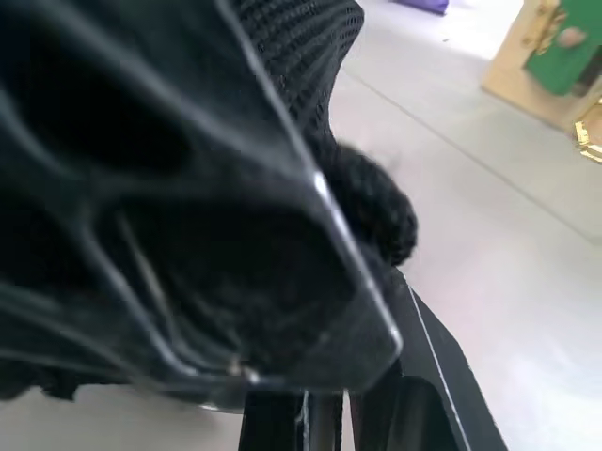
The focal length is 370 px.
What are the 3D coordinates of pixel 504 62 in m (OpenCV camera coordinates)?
(0.170, -0.134, 0.299)

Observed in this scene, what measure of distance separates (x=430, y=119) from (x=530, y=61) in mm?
94

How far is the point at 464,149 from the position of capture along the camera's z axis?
0.816 ft

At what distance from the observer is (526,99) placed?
0.964 ft

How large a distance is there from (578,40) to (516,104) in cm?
6.4

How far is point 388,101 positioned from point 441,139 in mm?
52

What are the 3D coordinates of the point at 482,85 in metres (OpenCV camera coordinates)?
(0.163, -0.124, 0.323)

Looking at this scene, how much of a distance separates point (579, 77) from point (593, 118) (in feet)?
0.10

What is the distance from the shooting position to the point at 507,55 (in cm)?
29.5

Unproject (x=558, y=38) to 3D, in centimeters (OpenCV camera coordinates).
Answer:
(18.3, -13.2, 25.6)

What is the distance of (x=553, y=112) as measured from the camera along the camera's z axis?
281 mm

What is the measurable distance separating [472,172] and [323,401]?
0.21 meters

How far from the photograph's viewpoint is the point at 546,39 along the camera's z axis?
0.867ft

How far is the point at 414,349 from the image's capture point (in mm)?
64

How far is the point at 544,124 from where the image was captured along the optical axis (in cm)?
29.1

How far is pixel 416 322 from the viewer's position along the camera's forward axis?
0.227ft

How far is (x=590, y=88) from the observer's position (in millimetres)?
252

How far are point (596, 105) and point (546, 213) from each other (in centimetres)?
11.0
